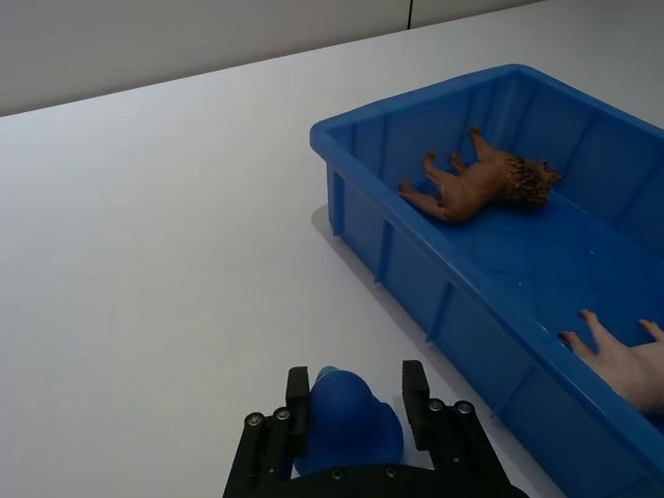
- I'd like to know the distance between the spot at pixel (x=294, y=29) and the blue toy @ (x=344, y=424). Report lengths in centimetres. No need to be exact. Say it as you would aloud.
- forty-four centimetres
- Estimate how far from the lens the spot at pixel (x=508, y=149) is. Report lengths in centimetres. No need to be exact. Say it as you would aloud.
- thirty-two centimetres
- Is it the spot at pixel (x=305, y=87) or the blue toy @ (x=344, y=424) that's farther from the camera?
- the spot at pixel (x=305, y=87)
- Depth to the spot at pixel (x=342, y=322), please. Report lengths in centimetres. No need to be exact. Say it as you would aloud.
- twenty-two centimetres
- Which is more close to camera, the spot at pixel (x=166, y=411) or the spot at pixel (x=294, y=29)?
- the spot at pixel (x=166, y=411)
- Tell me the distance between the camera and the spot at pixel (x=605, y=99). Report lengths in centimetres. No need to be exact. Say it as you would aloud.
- forty-one centimetres
